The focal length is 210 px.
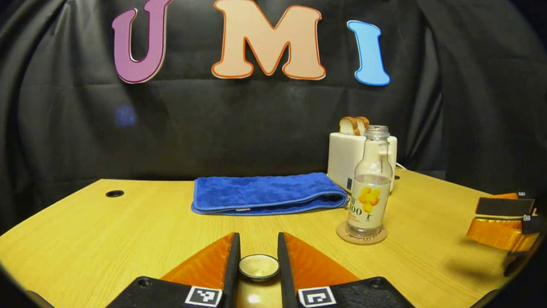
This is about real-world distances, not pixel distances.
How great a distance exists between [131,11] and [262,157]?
72.2 centimetres

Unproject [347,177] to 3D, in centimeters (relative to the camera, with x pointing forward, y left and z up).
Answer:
(51.3, -19.3, -7.0)

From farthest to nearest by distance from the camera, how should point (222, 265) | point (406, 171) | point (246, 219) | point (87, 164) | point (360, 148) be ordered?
point (406, 171), point (87, 164), point (360, 148), point (246, 219), point (222, 265)

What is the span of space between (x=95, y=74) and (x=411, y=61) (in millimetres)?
1198

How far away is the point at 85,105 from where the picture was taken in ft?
1.490

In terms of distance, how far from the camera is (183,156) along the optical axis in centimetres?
58.7

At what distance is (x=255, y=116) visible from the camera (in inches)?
23.62

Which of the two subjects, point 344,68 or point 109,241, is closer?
point 109,241

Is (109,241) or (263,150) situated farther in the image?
(263,150)

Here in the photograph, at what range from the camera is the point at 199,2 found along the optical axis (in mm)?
461

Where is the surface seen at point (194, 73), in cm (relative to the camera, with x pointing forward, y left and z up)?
(52.4, 22.6, 26.2)

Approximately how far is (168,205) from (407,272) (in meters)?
0.490

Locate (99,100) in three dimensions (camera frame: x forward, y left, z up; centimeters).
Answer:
(47.5, 56.6, 19.3)

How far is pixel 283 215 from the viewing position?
406mm

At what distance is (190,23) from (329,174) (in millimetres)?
696

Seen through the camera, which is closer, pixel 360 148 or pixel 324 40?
pixel 360 148

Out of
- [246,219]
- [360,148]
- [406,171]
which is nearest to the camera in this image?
[246,219]

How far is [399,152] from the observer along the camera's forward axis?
720 millimetres

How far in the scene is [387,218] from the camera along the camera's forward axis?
35.2 cm

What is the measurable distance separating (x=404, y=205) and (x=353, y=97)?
43.2 centimetres

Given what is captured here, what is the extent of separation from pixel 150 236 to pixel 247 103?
468 millimetres

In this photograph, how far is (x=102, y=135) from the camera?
0.508 meters

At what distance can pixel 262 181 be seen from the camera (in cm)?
54.6
